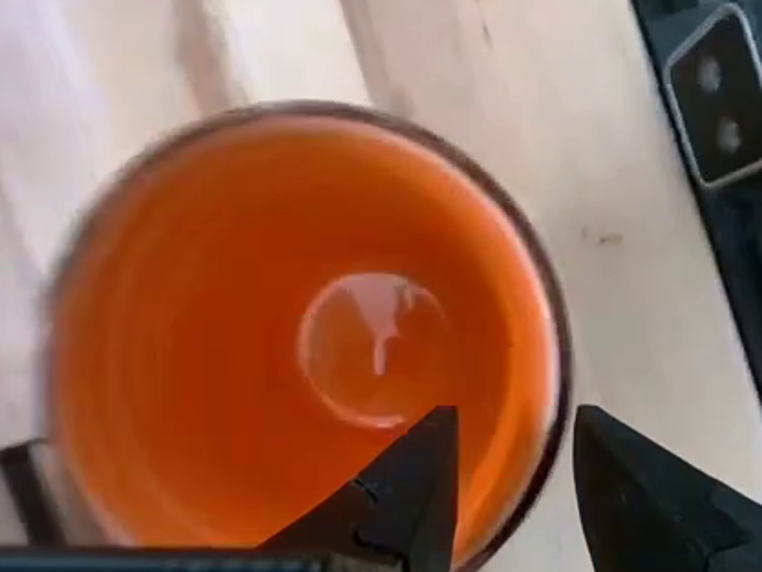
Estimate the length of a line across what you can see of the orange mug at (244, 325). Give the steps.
Actual size ≈ 8.5 cm
Edges: (50, 305), (570, 359)
Apparent size = √((570 - 50)² + (359 - 305)²) = 523 px
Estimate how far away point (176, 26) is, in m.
0.198
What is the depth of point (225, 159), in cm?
9.9
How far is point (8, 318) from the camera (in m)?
0.195
